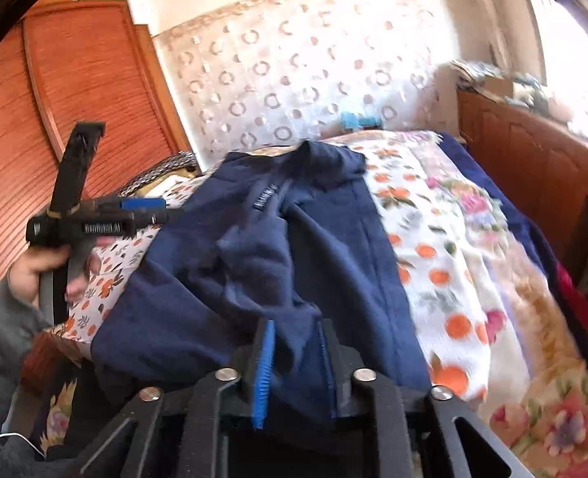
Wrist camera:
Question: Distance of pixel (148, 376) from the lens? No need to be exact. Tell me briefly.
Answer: Depth: 156mm.

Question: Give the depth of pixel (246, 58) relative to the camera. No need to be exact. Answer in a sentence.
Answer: I'd say 1669mm.

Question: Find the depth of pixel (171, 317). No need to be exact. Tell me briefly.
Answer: Estimated at 191mm.

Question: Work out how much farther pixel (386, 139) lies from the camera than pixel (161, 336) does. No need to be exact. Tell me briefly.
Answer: Roughly 1053mm.

